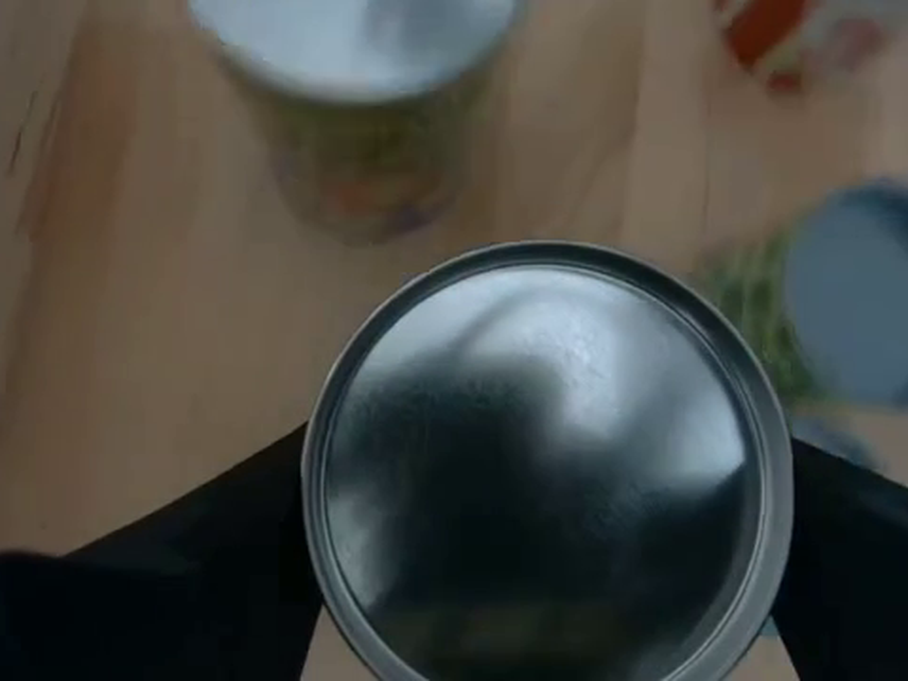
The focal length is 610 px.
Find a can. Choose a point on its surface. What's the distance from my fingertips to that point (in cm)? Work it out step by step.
Where the fingertips would meet: at (551, 452), depth ≈ 11.0 cm
Can: at (547, 454), depth ≈ 8.6 cm
Forward = object depth − fingertip depth = 8.6 − 11.0 = -2.4 cm
Right of the fingertips ≈ -0.3 cm
Down from the fingertips ≈ -0.4 cm
Distance = √(forward² + right² + down²) = √((-2.4)² + (-0.3)² + (-0.4)²) = 2.5 cm
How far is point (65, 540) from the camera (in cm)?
17.9
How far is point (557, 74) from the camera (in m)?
0.215
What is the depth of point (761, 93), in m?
0.227
